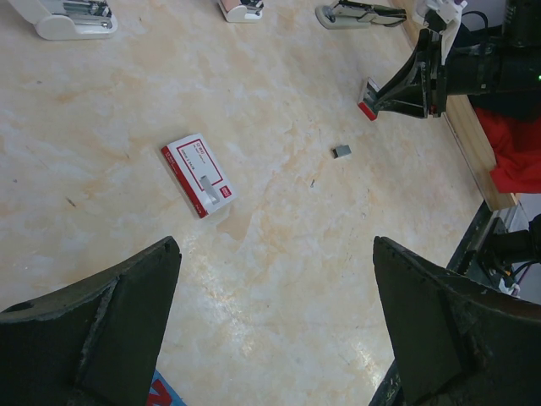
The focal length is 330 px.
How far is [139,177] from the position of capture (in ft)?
0.872

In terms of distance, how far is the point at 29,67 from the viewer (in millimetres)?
236

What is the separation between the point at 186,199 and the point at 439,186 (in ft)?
1.655

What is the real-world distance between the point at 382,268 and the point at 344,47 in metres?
0.487

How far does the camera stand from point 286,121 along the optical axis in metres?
0.395

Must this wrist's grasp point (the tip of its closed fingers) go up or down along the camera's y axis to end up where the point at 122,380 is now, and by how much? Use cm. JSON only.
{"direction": "down", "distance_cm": 3.2}

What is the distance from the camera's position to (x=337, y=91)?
0.482 metres

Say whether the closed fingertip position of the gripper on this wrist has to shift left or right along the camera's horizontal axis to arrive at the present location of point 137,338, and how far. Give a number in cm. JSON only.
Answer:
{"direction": "left", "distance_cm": 4.5}

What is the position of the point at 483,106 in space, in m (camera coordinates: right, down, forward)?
(0.443, -0.204, 0.691)

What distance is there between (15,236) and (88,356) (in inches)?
6.87

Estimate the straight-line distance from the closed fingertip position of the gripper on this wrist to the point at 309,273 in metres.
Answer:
0.215

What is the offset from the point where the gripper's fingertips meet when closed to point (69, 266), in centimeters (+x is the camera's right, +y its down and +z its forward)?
(-13.8, 2.3, 7.0)

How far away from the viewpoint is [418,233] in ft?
1.698

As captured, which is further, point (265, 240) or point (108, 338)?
point (265, 240)

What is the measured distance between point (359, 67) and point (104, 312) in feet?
1.831

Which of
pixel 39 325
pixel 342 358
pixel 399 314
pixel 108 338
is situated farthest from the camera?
pixel 342 358

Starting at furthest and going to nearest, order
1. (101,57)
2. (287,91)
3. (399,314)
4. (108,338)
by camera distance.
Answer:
(287,91) > (101,57) > (399,314) > (108,338)

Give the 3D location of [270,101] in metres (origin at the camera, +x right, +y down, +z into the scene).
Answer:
(-0.005, -0.119, 0.388)

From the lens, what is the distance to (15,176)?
214 mm

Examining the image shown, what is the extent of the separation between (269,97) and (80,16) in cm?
19.8

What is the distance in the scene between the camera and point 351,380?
350mm

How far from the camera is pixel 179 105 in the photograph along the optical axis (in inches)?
12.11

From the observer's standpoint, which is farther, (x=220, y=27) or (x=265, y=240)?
(x=220, y=27)

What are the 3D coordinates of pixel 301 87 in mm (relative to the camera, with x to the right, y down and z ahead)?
(35, -152, 431)

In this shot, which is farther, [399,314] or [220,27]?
[220,27]

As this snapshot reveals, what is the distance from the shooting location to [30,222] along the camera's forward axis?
0.212m

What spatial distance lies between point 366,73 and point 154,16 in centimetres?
36.2
